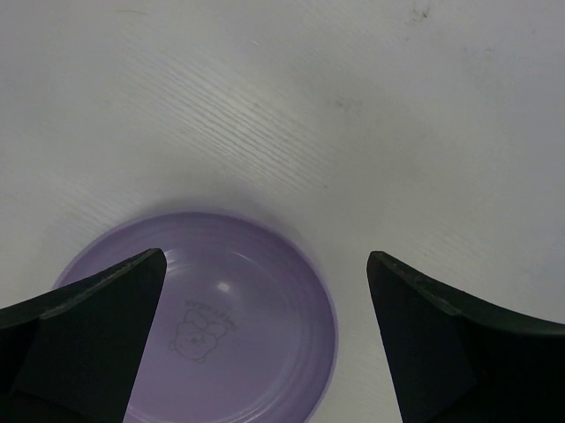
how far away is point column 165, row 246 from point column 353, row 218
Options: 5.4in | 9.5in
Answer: 5.4in
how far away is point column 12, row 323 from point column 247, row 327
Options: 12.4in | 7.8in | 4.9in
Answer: 7.8in
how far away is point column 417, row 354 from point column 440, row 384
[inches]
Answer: 0.6in
